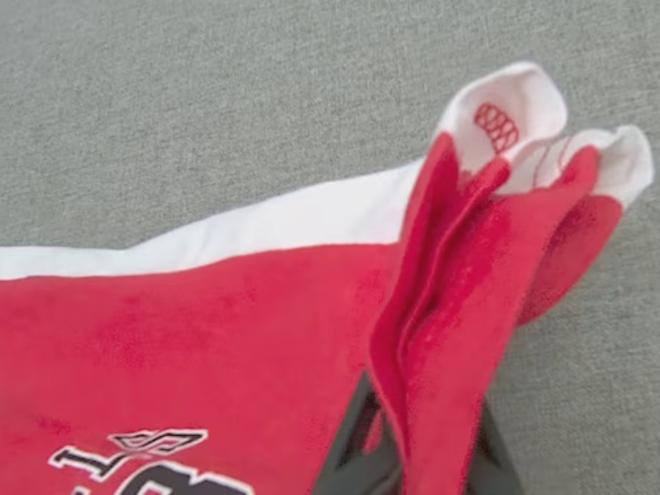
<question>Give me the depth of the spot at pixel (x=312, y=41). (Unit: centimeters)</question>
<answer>22.7 cm</answer>
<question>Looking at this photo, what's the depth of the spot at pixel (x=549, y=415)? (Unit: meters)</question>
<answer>0.150 m</answer>
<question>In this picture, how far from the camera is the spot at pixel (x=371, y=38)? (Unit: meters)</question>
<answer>0.218 m</answer>
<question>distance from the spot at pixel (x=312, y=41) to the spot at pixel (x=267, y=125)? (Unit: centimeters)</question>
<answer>3.6 cm</answer>
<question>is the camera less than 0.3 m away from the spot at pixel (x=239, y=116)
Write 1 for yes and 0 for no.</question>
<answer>1</answer>
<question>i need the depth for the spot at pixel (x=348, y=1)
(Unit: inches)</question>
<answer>9.0 in</answer>
